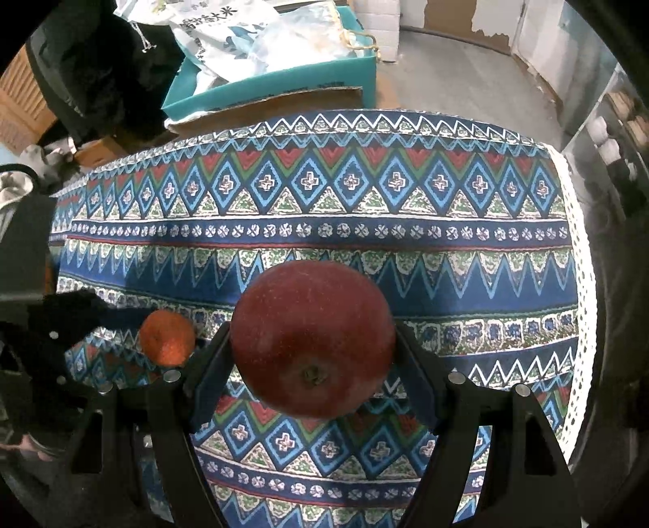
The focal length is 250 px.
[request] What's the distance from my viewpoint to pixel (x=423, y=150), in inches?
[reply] ~7.0 inches
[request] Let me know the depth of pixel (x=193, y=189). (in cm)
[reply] ~20.8 centimetres
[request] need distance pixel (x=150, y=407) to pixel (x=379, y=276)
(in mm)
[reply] ~160 millimetres
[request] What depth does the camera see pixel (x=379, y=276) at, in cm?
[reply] ~17.7 centimetres
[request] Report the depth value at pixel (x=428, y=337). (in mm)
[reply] ~158 millimetres
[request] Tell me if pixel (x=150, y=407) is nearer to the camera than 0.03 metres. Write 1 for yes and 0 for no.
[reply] 0
